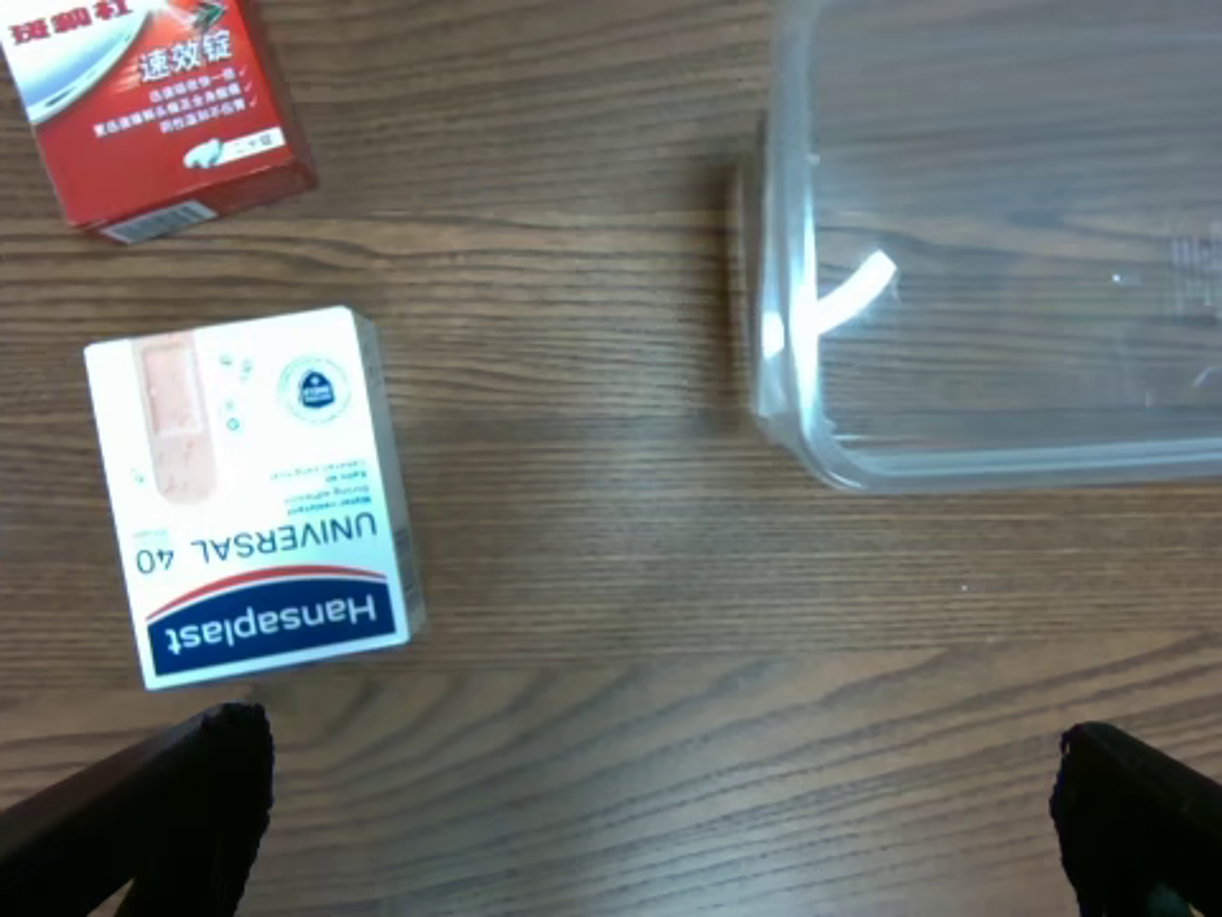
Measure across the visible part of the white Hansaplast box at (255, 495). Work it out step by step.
Real span ≈ 10.6 cm
Edges: (227, 325), (284, 664)
Apparent span = sqrt((284 - 227)^2 + (664 - 325)^2) = 344 px
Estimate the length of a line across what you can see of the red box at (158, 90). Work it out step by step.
Real span ≈ 7.4 cm
Edges: (36, 135), (268, 51)
Apparent span = sqrt((268 - 36)^2 + (135 - 51)^2) = 247 px
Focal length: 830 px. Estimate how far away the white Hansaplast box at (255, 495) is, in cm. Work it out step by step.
Depth = focal length * real span / apparent span = 830 * 10.6 / 344 = 25.6 cm
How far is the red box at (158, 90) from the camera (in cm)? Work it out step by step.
Depth = focal length * real span / apparent span = 830 * 7.4 / 247 = 24.9 cm
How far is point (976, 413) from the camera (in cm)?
31.3
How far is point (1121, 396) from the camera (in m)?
0.32
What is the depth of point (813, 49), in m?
0.30
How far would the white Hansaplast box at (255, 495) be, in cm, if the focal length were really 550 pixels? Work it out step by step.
Depth = focal length * real span / apparent span = 550 * 10.6 / 344 = 16.9 cm
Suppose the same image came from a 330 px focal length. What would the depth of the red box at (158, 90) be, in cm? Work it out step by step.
Depth = focal length * real span / apparent span = 330 * 7.4 / 247 = 9.9 cm
